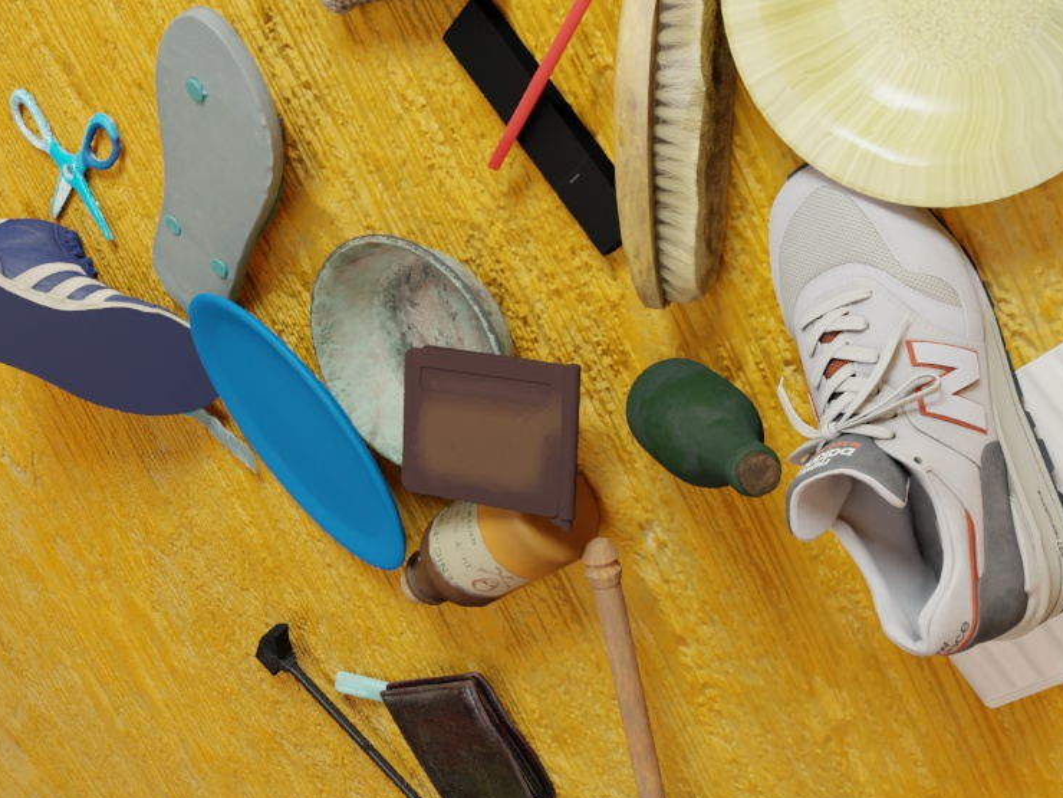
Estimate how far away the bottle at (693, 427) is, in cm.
62.8
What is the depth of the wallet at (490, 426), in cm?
74.8
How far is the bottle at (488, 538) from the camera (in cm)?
83.1
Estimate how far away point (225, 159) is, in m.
0.832
